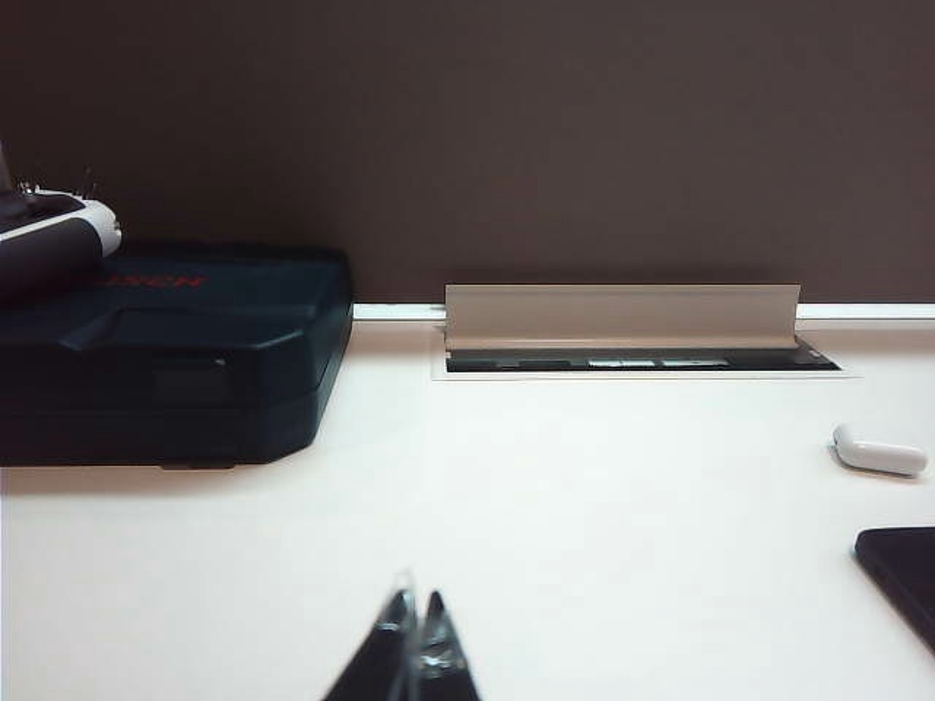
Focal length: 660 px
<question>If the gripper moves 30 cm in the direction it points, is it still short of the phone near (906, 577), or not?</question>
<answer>No</answer>
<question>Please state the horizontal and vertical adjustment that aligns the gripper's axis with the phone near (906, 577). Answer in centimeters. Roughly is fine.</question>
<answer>The gripper should go 23 cm right and 20 cm down.</answer>
